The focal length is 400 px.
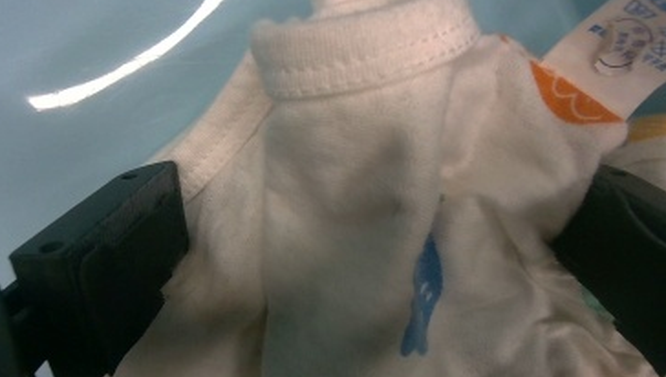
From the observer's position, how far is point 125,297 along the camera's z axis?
0.07 meters

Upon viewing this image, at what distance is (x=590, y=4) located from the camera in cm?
9.0

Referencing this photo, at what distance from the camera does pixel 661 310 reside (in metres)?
0.06

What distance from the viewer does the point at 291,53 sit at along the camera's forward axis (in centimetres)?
7.0

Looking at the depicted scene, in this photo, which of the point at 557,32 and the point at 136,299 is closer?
the point at 136,299

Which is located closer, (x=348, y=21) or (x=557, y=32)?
(x=348, y=21)

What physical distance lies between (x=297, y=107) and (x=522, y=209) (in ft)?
0.16

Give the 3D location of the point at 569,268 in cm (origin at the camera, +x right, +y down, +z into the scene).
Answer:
(4.9, 1.7, 8.1)

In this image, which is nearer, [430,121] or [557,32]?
[430,121]

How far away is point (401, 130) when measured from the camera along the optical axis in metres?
0.07

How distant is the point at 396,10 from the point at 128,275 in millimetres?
65

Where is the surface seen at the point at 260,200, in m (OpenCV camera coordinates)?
(-0.015, 0.003, 0.084)

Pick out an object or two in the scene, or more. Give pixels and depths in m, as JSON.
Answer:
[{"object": "sewn-in label", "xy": [639, 35], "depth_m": 0.067}, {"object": "white baby garment", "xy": [363, 172], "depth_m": 0.073}]

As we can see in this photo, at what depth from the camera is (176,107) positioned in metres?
0.10

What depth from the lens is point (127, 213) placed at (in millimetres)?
70

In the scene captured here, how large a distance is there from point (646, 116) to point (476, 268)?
0.05m

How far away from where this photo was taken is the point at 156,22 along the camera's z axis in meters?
0.09
